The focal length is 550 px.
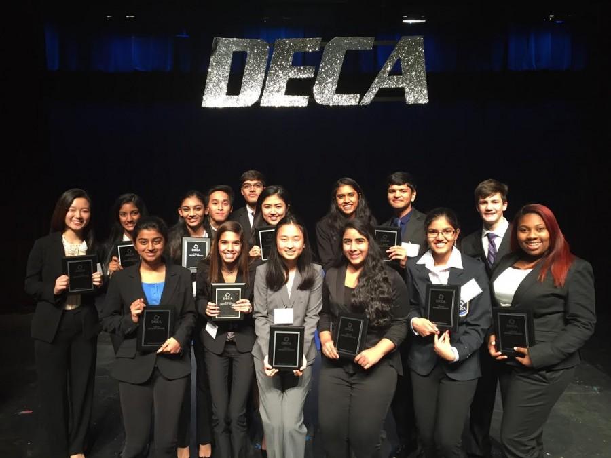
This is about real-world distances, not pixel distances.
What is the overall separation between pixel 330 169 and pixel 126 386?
489 centimetres

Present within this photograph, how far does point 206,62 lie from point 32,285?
13.1 ft

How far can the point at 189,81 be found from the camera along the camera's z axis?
6.73 meters

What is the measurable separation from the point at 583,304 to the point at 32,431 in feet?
12.3

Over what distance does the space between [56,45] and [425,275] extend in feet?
18.3

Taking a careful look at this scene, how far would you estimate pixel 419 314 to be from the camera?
125 inches

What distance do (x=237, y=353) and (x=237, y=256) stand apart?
1.93ft

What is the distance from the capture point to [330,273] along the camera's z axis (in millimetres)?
3219

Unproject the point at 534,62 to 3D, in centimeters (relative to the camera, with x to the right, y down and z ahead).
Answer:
(273, -198, 659)

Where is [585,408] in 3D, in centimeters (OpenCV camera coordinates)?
(223, 143, 440)

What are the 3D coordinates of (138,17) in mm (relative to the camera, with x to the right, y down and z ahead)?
(-1956, -2486, 6496)

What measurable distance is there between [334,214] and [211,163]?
11.9 feet

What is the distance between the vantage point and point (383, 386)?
3049mm

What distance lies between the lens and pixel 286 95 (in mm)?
6477

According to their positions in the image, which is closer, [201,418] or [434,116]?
[201,418]

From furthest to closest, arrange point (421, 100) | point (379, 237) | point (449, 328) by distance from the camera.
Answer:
point (421, 100) > point (379, 237) > point (449, 328)

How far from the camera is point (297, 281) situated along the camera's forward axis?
3.21 metres

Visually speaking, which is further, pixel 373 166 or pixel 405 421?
pixel 373 166

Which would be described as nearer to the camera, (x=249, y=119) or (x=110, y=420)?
(x=110, y=420)

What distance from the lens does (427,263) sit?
10.5ft

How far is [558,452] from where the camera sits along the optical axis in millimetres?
3693

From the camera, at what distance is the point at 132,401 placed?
3053mm

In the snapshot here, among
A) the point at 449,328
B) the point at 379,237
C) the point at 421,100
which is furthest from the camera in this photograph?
the point at 421,100
